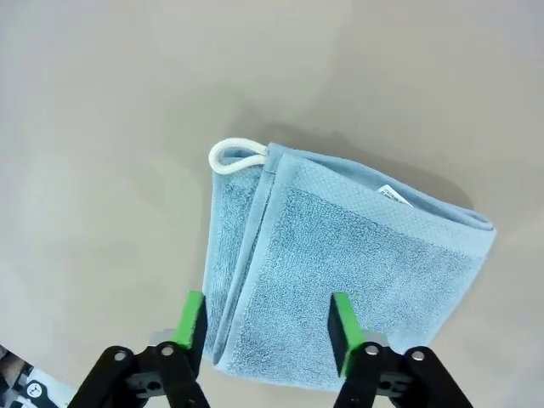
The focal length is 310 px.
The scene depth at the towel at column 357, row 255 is 6.8 in.
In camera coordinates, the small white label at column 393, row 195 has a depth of 6.2 in.
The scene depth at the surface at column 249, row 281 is 7.5 in.
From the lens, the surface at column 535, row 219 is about 6.8 in away.
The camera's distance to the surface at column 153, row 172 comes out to 7.6 in.
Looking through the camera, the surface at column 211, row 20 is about 6.0 in away.
